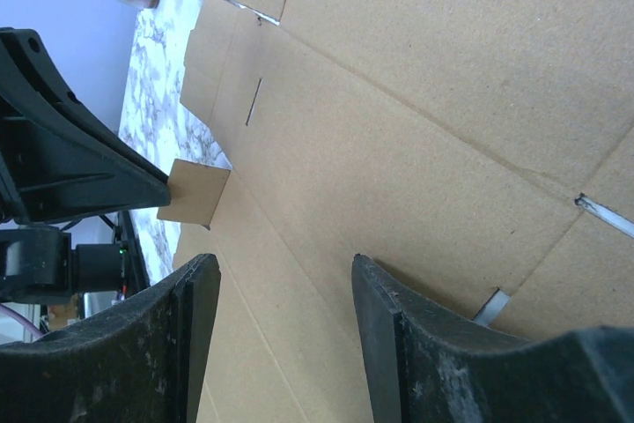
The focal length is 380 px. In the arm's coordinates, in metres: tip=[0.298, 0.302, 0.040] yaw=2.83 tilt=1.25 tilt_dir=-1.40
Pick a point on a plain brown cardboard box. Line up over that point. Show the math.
Plain brown cardboard box: pixel (418, 122)
Going straight down, the gripper lands at: (338, 261)
Error right in the image ≈ 0.045 m
Error up in the image ≈ 0.048 m
Image right, in the arm's axes = (cos(yaw), sin(yaw)) = (cos(2.83), sin(2.83)) = (-0.952, 0.307)
Image up, in the arm's axes = (-sin(yaw), cos(yaw)) = (-0.307, -0.952)
Move = error right · image right + error up · image up = 0.045 · (-0.952, 0.307) + 0.048 · (-0.307, -0.952) = (-0.058, -0.032) m
New position = tip + move = (0.298, 0.302) + (-0.058, -0.032) = (0.240, 0.270) m
Distance to move = √((-0.058)² + (-0.032)²) = 0.066 m
Lined up to begin with (within 0.02 m)? 0.066 ≥ 0.02, so no
